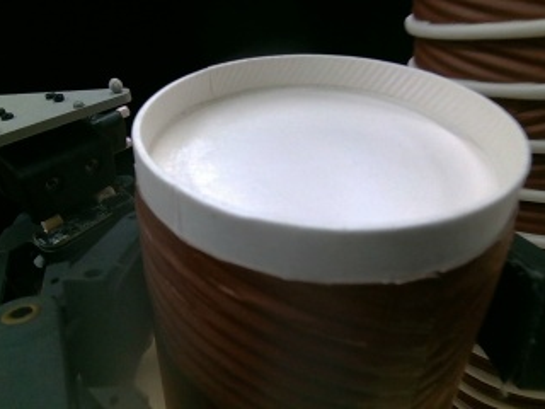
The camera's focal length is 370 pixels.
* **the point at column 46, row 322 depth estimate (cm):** 5.9
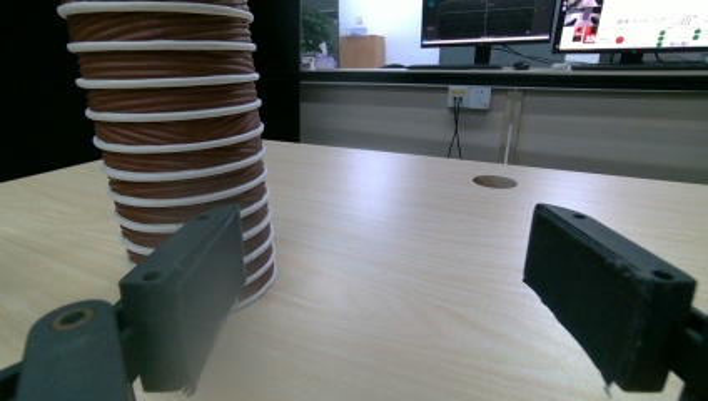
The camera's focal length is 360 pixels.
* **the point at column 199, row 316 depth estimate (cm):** 7.3
